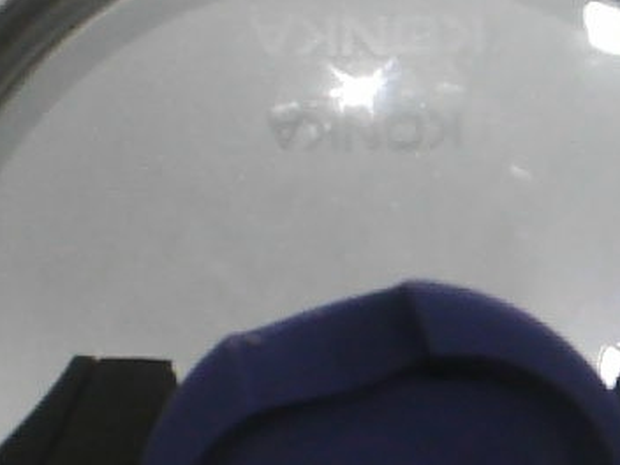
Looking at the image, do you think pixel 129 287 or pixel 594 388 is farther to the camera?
pixel 129 287

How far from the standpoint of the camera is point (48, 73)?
0.154 metres

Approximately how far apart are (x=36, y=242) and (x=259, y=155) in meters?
0.042

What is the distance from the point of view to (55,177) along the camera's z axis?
0.157 m

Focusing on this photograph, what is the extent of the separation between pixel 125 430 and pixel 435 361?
0.112 ft

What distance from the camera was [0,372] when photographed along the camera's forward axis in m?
0.162

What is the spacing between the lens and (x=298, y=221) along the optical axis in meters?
0.155

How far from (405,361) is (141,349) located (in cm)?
7.7

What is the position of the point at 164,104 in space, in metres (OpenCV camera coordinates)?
(-0.025, -0.022, 0.154)

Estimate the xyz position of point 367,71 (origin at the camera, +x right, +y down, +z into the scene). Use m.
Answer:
(0.010, -0.028, 0.151)

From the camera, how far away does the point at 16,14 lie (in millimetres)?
150

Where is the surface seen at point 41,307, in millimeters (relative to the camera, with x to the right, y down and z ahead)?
(-48, 13, 160)

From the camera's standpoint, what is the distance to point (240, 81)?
0.152 m

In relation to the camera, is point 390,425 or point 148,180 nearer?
point 390,425

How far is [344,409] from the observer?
0.307 feet

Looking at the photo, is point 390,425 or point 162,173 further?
point 162,173

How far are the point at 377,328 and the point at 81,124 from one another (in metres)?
0.081

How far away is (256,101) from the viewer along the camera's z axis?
0.153 m

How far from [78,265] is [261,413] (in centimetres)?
7.6

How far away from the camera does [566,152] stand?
0.151 metres

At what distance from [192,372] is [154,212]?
6.8 cm
